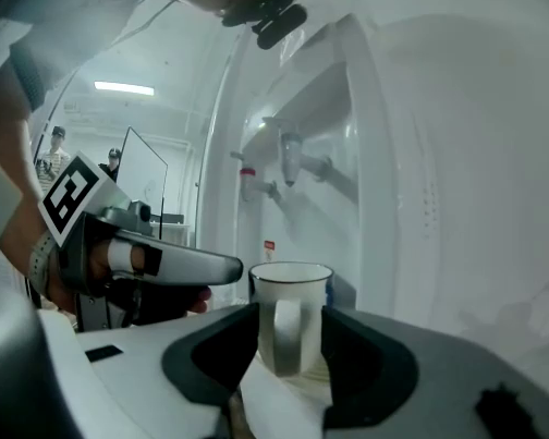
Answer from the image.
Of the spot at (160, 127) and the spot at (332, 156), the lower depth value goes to the spot at (332, 156).
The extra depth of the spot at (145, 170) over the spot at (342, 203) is 340.2 cm.
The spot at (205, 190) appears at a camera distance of 72.4 cm.
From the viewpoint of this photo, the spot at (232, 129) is 78.1 cm away.
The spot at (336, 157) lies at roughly 15.5 cm from the camera.
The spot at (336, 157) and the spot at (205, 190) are 68.7 cm apart.
